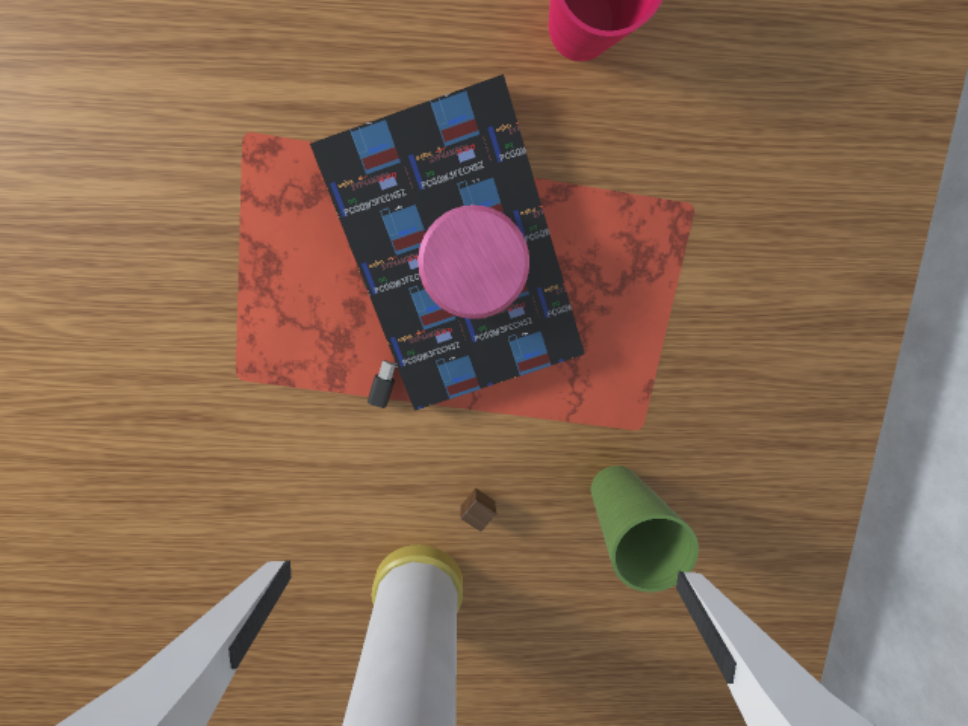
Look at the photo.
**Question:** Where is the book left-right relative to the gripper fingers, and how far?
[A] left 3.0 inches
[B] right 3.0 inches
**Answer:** A

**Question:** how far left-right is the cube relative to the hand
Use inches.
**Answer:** Left 0.4 inches.

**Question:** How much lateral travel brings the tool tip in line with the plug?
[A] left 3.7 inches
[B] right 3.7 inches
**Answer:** A

